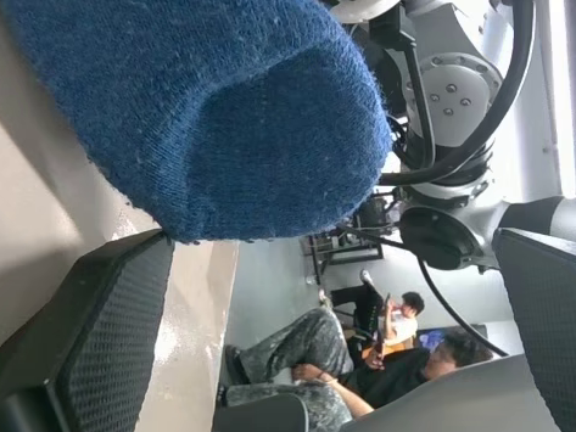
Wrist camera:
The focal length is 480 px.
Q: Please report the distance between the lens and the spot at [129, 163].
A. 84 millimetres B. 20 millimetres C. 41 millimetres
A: A.
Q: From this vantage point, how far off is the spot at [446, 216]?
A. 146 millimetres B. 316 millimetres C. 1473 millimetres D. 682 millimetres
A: B.
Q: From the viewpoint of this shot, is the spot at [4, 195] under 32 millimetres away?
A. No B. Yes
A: A.
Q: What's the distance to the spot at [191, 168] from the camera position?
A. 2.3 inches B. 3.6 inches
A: B.
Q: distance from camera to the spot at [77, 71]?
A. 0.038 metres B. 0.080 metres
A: B.
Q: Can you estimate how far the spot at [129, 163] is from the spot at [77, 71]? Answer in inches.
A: 0.7 inches
